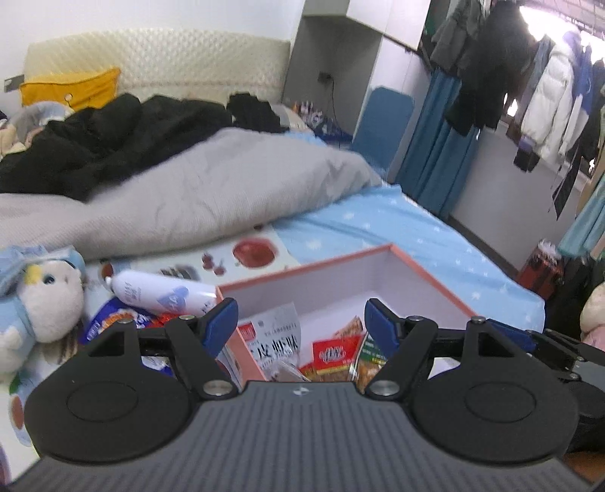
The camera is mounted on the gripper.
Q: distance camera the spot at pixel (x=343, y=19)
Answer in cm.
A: 138.1 centimeters from the camera.
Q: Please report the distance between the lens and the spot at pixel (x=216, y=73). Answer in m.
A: I'd estimate 1.540 meters.
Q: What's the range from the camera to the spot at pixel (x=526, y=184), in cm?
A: Its depth is about 164.6 centimeters.
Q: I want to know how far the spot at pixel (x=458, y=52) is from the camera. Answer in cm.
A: 114.2 centimeters.
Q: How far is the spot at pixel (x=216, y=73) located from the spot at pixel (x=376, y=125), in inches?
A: That's roughly 43.8 inches.
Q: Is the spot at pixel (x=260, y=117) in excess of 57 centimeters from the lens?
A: Yep
